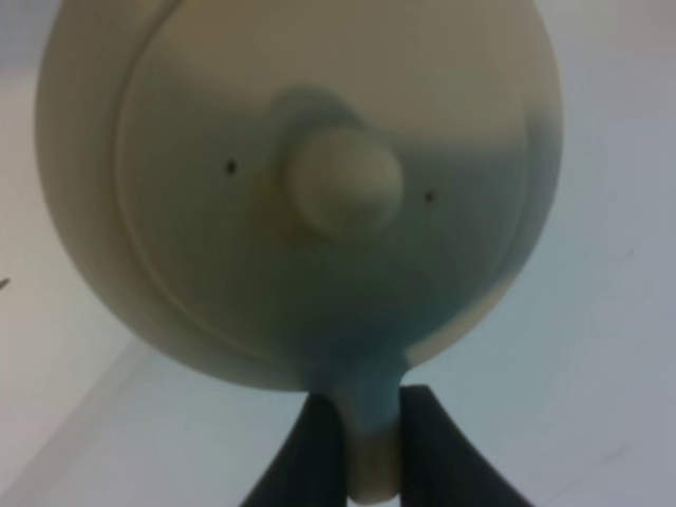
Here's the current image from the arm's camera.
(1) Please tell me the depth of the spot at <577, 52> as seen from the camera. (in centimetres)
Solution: around 32.8 cm
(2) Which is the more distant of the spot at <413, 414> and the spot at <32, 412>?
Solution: the spot at <32, 412>
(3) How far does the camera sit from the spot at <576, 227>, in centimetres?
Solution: around 36.8 cm
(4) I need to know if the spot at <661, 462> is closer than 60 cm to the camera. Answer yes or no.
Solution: yes
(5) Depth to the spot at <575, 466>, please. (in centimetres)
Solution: around 44.7 cm
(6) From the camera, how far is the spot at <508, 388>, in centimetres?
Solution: around 43.8 cm
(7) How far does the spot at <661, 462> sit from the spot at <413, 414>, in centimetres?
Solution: around 38.6 cm
